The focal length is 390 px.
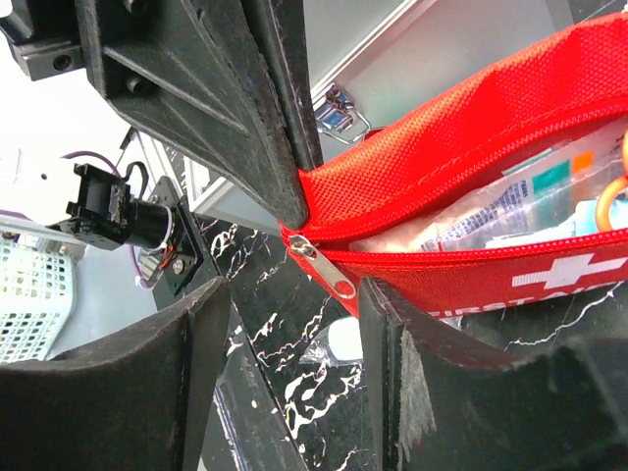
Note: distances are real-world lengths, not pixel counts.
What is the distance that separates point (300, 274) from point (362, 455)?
0.510 feet

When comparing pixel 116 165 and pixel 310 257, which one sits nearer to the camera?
pixel 310 257

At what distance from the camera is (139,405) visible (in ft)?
0.21

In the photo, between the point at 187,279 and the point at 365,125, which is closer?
the point at 365,125

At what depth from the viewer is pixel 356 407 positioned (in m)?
0.29

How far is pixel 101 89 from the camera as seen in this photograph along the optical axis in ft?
0.41

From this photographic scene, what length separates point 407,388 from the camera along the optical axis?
0.08 meters

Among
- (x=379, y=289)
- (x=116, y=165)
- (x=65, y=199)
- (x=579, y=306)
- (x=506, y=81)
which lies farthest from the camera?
(x=116, y=165)

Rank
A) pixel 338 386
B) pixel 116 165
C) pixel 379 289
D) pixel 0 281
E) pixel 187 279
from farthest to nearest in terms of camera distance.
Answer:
pixel 116 165 → pixel 0 281 → pixel 187 279 → pixel 338 386 → pixel 379 289

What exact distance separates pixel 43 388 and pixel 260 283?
0.35 m

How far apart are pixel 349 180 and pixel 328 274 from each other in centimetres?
4.1

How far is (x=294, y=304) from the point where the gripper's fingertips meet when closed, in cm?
21.0

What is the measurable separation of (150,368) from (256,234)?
34.7 centimetres

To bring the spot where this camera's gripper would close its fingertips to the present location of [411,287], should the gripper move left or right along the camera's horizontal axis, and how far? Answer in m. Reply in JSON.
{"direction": "right", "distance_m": 0.044}

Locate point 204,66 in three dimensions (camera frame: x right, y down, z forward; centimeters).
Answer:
(-3.2, -5.0, 11.1)

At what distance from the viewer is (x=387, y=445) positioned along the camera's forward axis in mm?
97

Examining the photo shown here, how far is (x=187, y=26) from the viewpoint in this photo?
10.5 cm

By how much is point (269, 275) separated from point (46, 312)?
1.852ft

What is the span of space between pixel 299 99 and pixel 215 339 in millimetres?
77

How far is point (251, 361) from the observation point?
37.8 centimetres

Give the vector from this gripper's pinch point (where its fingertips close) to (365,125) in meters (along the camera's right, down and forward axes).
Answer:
(0.040, -0.087, 0.090)

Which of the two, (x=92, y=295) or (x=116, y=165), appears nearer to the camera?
(x=92, y=295)

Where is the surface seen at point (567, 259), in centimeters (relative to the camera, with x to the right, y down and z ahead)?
(8.7, 0.7, 13.1)

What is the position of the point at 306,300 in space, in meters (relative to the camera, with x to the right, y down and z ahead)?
(-0.007, 0.055, 0.346)

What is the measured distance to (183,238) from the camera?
0.51 m

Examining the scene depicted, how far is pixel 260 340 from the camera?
0.38m

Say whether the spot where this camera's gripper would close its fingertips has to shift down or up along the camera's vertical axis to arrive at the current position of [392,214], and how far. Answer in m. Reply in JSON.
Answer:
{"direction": "up", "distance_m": 0.024}
